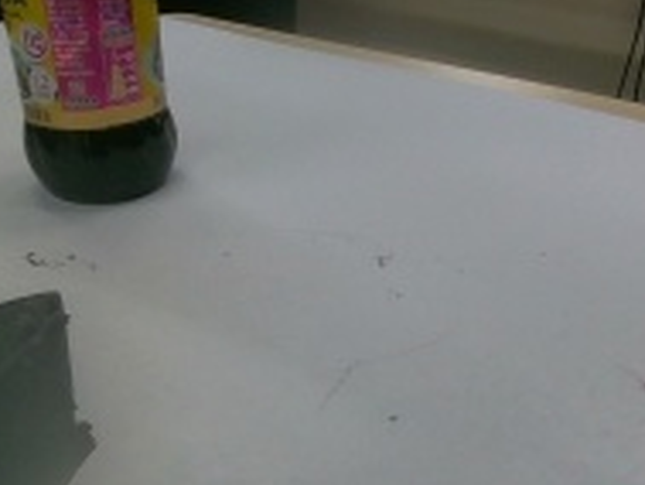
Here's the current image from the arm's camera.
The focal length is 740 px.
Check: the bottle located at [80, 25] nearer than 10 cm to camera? No
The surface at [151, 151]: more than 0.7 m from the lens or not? No
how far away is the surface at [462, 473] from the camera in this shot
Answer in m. 0.187 m
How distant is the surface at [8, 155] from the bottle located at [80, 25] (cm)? 11.4 cm
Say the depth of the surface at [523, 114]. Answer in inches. 17.2 in
